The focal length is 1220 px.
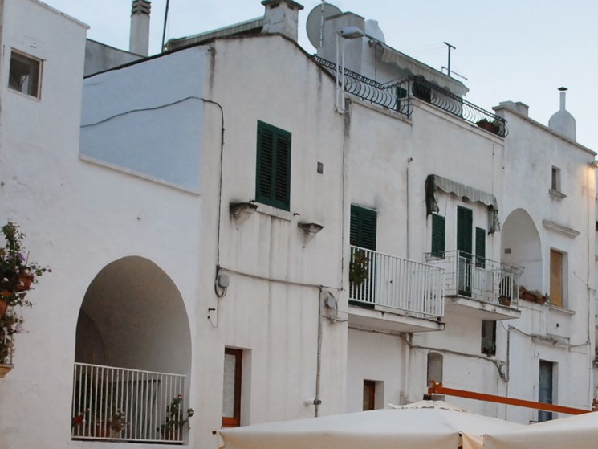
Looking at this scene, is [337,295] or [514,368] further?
[514,368]

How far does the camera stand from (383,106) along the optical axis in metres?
21.9

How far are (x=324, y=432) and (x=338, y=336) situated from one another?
8.46 metres

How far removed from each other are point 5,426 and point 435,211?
10.8 metres

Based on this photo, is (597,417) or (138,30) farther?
(138,30)

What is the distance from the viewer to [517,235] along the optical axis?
27047mm

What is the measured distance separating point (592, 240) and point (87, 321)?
1496 cm

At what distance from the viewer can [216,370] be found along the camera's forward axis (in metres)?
17.3

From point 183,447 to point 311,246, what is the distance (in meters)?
4.37

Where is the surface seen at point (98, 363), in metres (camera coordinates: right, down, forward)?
(-2.86, 2.00, 17.78)

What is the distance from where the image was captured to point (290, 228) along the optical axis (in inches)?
747

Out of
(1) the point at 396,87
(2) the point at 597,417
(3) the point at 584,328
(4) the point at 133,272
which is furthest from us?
(3) the point at 584,328

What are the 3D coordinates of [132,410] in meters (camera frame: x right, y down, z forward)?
(-2.19, 2.47, 16.27)

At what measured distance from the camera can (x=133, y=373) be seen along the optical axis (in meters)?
16.3

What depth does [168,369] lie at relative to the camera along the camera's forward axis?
1706 centimetres

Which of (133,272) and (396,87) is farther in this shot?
(396,87)

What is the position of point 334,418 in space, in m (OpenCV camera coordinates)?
(0.34, 1.90, 11.86)

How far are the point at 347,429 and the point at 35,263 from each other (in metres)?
5.16

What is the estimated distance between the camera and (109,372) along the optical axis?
16.3m

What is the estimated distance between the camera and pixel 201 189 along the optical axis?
57.3 ft

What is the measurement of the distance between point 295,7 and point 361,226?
150 inches

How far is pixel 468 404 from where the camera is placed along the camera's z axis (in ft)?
79.6

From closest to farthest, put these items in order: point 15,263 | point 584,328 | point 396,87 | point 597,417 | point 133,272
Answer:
1. point 597,417
2. point 15,263
3. point 133,272
4. point 396,87
5. point 584,328
